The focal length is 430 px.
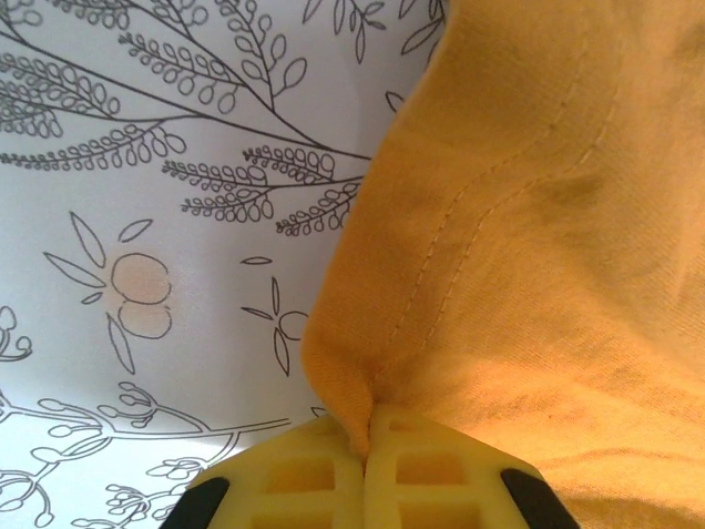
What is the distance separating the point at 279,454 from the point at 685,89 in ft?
0.299

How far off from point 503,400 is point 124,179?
8.4 cm

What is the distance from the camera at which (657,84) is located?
70 millimetres

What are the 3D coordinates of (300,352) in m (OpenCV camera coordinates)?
(-0.009, 0.016, 0.079)

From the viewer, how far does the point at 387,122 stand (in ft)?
0.232

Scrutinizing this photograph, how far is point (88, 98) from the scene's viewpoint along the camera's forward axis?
67mm

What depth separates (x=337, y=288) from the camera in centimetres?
7.8

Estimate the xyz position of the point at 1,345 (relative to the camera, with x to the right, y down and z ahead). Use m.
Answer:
(-0.066, 0.015, 0.081)

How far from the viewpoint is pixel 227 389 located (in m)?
0.088

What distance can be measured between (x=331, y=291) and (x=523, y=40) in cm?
5.0

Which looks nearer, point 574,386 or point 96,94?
point 96,94

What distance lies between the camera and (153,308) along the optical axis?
0.263 ft

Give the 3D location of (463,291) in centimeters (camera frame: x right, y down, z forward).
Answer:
(2.1, 0.5, 8.1)

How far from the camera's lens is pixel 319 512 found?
0.058 m

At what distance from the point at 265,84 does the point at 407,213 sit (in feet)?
0.101

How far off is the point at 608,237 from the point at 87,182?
0.092m

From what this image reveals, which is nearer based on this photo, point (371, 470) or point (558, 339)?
point (371, 470)

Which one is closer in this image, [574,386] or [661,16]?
[661,16]

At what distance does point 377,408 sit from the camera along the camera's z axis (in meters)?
0.086

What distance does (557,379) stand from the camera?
0.091 meters

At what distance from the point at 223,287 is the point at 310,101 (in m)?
0.036
